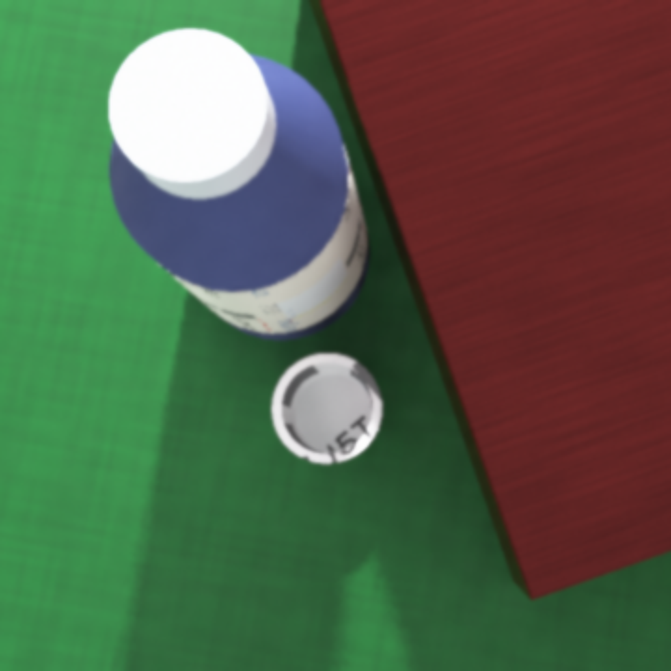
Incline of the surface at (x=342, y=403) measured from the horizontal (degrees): 0 degrees
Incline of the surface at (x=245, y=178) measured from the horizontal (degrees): 88 degrees
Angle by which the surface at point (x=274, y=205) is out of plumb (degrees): 27 degrees
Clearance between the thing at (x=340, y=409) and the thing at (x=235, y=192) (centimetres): 1.0 centimeters
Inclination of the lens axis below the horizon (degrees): 80 degrees
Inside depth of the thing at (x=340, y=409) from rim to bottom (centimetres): 1.9 centimeters
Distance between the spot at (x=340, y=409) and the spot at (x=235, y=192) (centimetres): 11.6 centimeters
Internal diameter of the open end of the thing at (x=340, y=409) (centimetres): 2.5 centimeters
